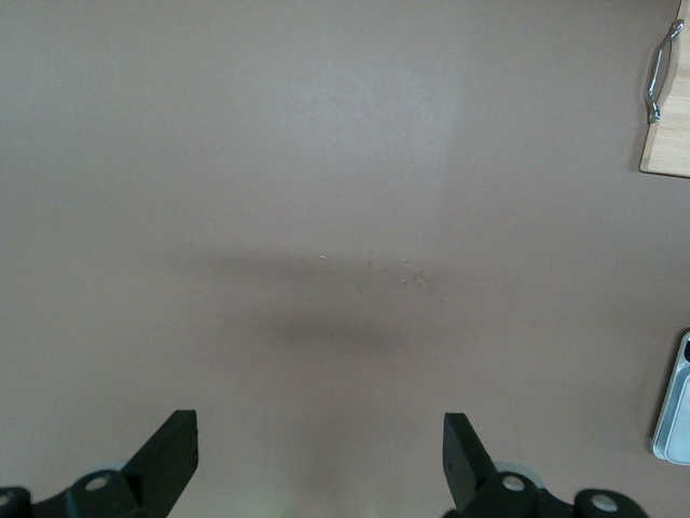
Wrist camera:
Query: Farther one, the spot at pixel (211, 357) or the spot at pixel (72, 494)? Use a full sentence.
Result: Between the spot at pixel (211, 357) and the spot at pixel (72, 494), the greater distance from the camera belongs to the spot at pixel (211, 357).
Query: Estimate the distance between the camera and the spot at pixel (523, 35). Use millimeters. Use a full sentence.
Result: The distance between the lens and the spot at pixel (523, 35) is 510 millimeters.
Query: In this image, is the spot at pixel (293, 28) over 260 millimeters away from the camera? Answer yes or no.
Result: Yes
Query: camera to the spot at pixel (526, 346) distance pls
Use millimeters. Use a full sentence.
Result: The estimated depth of the spot at pixel (526, 346) from the camera is 594 millimeters.
